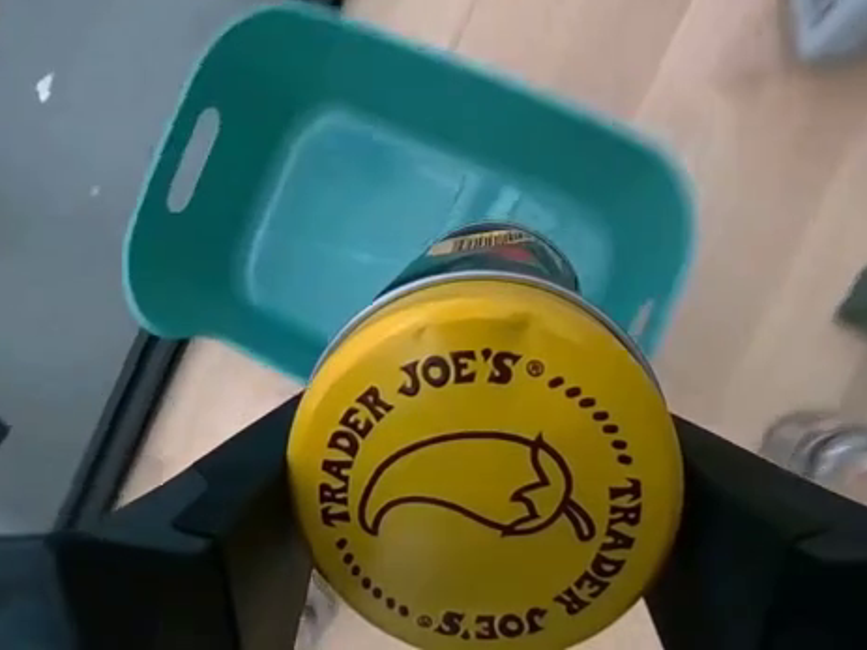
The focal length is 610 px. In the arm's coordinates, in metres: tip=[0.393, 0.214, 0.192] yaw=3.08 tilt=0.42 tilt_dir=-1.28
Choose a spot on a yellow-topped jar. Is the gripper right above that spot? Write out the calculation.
Yellow-topped jar: pixel (482, 467)
Where the gripper would land: (463, 424)
Offset right in the picture ~ 0.005 m
Offset up in the picture ~ 0.000 m
Picture right, in the arm's axes = (cos(yaw), sin(yaw)) = (cos(3.08), sin(3.08)) = (-0.998, 0.062)
Picture up, in the arm's axes = (-sin(yaw), cos(yaw)) = (-0.062, -0.998)
Move = offset right * picture right + offset up * picture up = 0.005 * (-0.998, 0.062) + 0.000 * (-0.062, -0.998) = (-0.005, 0.000) m
Target = tip + move = (0.393, 0.214) + (-0.005, 0.000) = (0.388, 0.214) m
Distance to move = sqrt((-0.005)**2 + 0.000**2) = 0.005 m
Lined up (within 0.02 m)? 0.005 < 0.02, so yes
